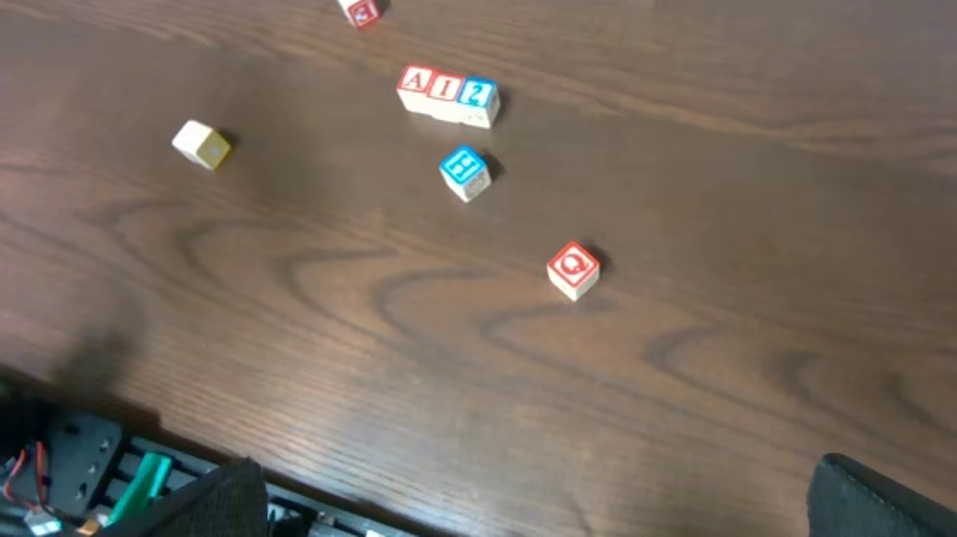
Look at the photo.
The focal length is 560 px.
(1) Give the distance from the end effector fingertips to the block at x=575, y=265. (Unit: cm) Digits only.
Solution: 34.7
